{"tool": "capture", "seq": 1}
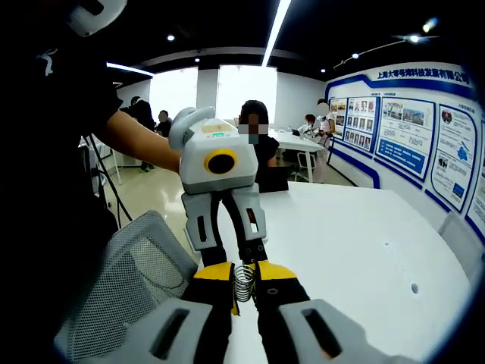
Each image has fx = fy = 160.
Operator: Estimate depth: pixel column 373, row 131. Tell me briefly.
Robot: Approximately 2.05 metres.
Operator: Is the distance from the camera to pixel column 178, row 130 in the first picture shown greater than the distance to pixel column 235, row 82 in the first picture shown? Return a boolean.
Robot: false
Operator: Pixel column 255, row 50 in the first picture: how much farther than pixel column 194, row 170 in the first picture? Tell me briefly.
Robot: Looks like 2.66 metres.
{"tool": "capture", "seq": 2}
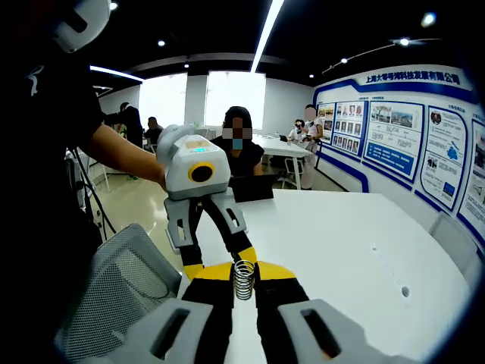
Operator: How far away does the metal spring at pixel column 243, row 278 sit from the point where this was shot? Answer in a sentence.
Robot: It's 0.11 metres away.
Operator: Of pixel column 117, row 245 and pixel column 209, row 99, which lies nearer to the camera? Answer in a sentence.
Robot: Pixel column 117, row 245 is in front.
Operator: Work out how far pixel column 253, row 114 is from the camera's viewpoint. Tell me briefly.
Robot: Close to 4.34 metres.
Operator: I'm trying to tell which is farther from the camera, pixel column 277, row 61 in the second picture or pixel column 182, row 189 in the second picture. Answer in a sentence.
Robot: I think pixel column 277, row 61 in the second picture.
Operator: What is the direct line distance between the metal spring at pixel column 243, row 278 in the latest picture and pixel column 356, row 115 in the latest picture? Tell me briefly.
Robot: approx 3.38 metres
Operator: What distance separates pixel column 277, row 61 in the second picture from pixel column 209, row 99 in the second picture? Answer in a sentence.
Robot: The distance is about 2.25 metres.
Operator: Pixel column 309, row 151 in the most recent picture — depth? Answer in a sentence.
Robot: Its depth is about 2.15 metres.
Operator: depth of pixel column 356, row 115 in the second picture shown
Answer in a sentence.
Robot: Its depth is about 2.29 metres.
